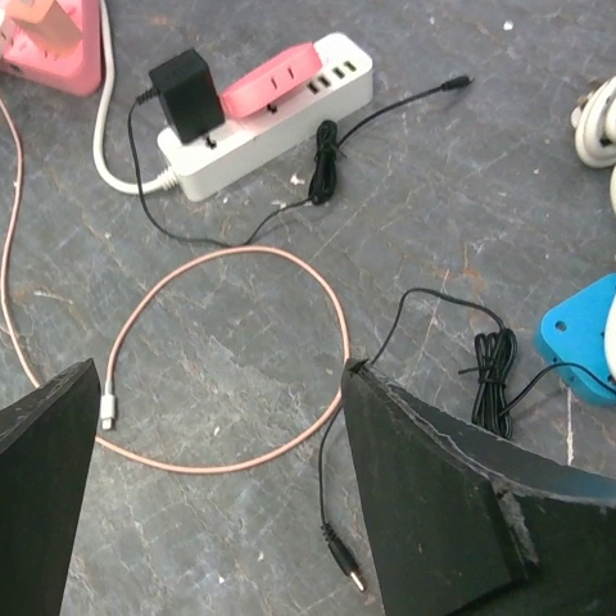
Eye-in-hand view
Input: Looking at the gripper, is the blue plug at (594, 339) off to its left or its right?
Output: right
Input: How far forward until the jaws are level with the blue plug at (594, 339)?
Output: 88 millimetres
